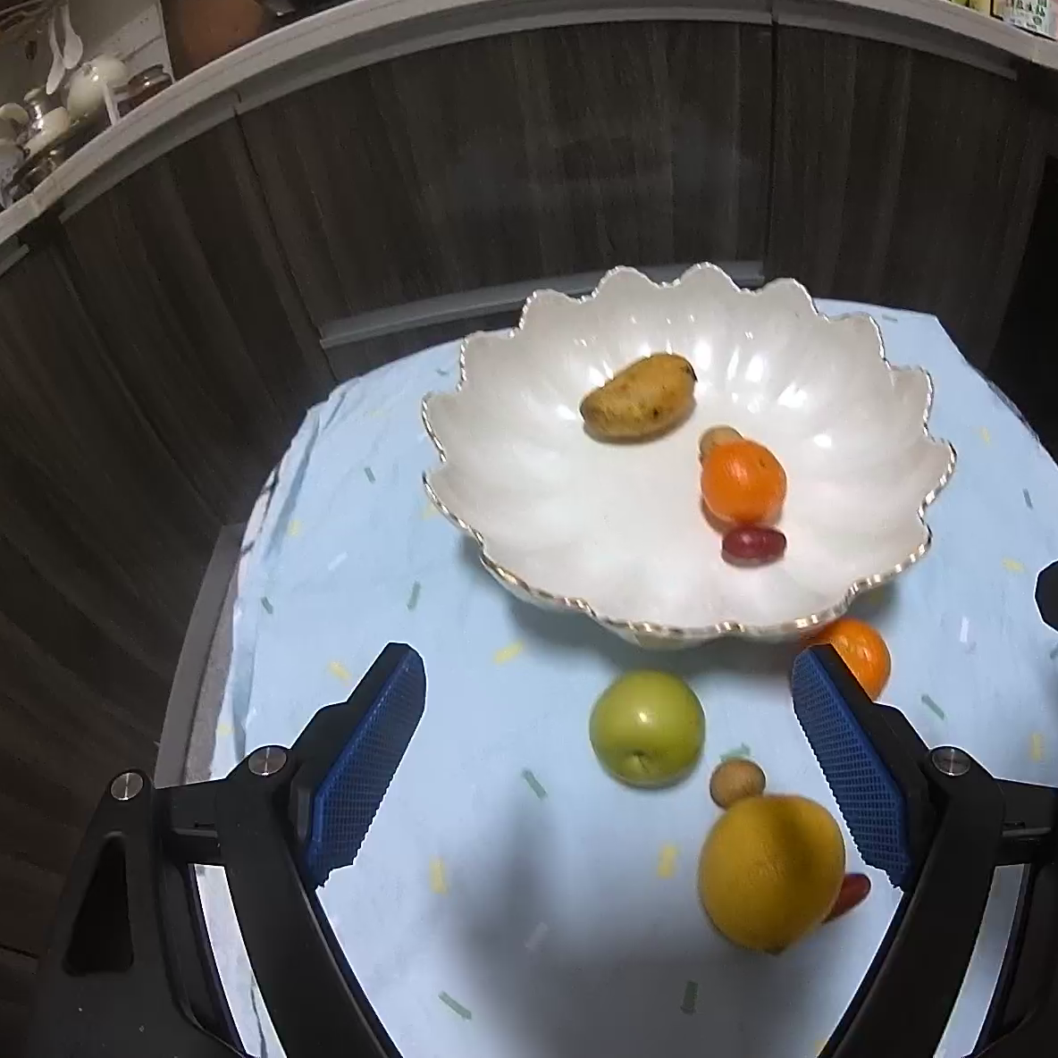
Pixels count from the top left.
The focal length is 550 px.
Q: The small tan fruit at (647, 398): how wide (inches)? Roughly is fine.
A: roughly 2 in
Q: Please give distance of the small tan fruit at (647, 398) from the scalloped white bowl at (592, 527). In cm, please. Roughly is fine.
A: Looks like 8 cm.
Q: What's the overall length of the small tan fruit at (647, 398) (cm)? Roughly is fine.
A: Roughly 7 cm at its longest.
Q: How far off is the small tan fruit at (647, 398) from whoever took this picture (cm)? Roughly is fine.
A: Maybe 32 cm.
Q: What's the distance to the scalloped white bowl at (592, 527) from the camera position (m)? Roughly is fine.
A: Roughly 0.30 m.
